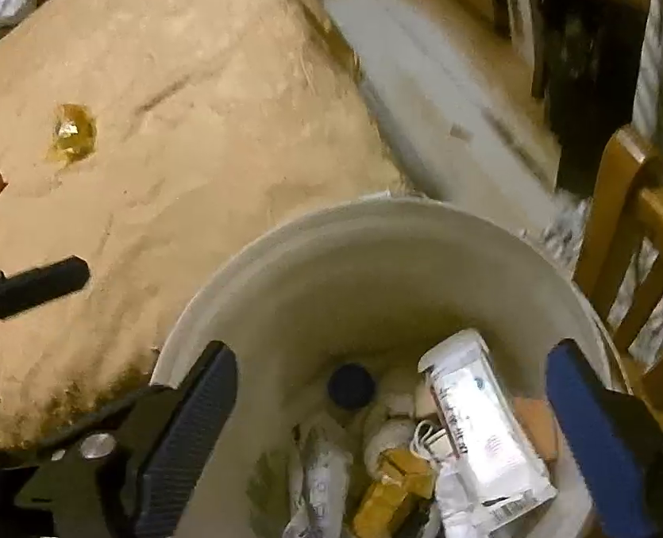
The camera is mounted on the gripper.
[request] Tell me whether the spot at (x=403, y=110) is closer to the camera than the spot at (x=649, y=277).
[reply] Nope.
[request] Find the distance between the spot at (x=649, y=277) and the spot at (x=403, y=110).
[reply] About 96.9 cm.
[request] How much is the distance from the spot at (x=178, y=40) to the spot at (x=456, y=254)?
[reply] About 52.1 cm.
[request] Would the spot at (x=178, y=40) be farther from the viewpoint than the spot at (x=456, y=254)?
[reply] Yep.
[request] How far back from the spot at (x=183, y=358) is the spot at (x=404, y=281) along the optical axis?
[reply] About 5.3 cm.
